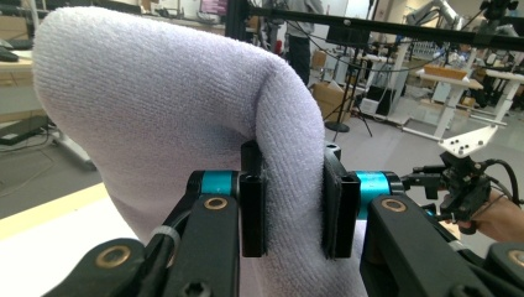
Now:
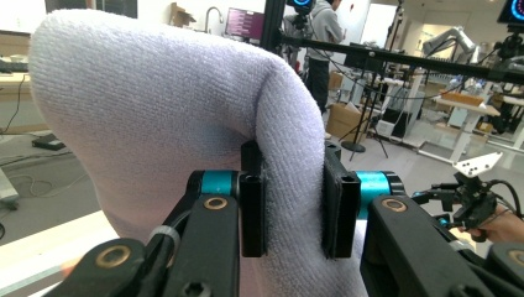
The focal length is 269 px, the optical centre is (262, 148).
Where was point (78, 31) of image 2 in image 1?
moved
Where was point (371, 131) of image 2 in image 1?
[355, 110]
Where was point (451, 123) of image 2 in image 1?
[435, 98]
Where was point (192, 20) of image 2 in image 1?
out of view
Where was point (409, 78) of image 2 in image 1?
[393, 54]
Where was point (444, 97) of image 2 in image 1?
[428, 71]
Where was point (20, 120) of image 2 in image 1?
out of view
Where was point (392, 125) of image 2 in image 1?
[376, 103]
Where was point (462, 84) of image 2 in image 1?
[446, 59]
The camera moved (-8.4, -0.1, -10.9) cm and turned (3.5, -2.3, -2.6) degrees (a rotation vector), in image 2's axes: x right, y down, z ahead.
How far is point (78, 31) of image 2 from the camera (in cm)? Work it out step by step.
In image 1: it moved, so can't triangulate
Depth ≈ 8.0 cm
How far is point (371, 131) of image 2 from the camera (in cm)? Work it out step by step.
In image 1: (355, 110)
Lens distortion: small
With the camera's turn undone = (355, 110) rotated by (-3.5, 2.3, 2.6) degrees = (368, 131)
Disparity in x = 368 − 371 = -3 px, too small to triangulate
Depth ≈ 337.5 cm
